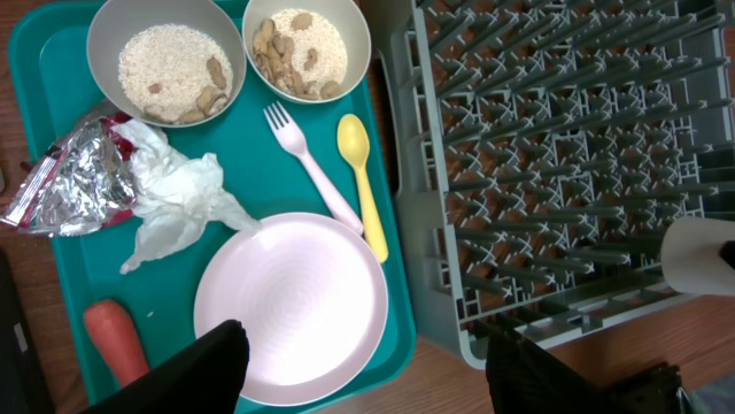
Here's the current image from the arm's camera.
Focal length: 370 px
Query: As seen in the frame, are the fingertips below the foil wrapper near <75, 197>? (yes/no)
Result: yes
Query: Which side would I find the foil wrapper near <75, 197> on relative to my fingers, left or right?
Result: left
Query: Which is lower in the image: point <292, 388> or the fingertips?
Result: point <292, 388>
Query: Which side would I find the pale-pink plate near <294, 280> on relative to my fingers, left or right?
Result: left
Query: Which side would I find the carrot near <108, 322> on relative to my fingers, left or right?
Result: left
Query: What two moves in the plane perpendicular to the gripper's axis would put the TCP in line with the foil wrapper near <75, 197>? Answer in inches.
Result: left by 9.3 inches and down by 2.0 inches
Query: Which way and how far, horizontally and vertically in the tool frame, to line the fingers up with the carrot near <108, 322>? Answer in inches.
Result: left by 8.5 inches and down by 5.8 inches
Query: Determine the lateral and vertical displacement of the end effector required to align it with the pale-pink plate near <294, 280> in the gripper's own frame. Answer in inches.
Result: left by 2.9 inches and down by 6.2 inches
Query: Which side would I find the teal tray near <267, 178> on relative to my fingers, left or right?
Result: left
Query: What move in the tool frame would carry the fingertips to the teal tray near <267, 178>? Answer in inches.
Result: left by 4.0 inches, down by 2.6 inches and forward by 10.9 inches
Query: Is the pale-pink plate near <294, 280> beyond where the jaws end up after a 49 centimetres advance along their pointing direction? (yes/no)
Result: no
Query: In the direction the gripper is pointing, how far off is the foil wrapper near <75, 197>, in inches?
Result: 7.9 inches
